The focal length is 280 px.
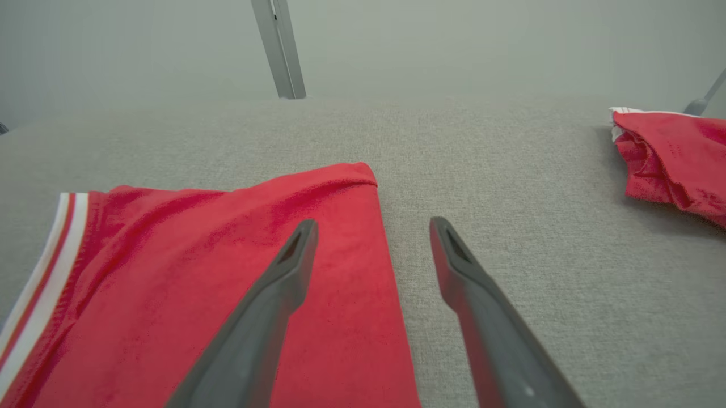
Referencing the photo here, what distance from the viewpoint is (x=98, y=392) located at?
12.5 cm

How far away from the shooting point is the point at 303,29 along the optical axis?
1.992ft

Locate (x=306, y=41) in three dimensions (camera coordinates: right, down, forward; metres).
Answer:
(-0.124, -0.362, 0.625)

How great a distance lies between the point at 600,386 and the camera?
140 millimetres

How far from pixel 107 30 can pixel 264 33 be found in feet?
1.30

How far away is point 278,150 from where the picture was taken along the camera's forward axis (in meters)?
0.29

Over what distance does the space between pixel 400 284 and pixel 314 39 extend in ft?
2.03

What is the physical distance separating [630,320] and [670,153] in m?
0.13

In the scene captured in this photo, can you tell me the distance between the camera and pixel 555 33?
1.843ft

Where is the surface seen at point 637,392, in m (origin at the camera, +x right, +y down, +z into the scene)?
(0.143, 0.099, 0.136)

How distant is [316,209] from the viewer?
0.19 m

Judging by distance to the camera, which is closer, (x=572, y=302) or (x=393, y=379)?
(x=393, y=379)

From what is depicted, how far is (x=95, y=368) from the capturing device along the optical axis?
0.428ft

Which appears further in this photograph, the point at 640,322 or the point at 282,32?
the point at 282,32

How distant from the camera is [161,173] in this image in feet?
0.92

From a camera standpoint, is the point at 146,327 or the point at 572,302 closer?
the point at 146,327

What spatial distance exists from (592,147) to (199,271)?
35.5cm

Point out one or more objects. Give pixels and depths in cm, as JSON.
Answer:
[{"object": "red cloth", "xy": [227, 283], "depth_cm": 15.6}]
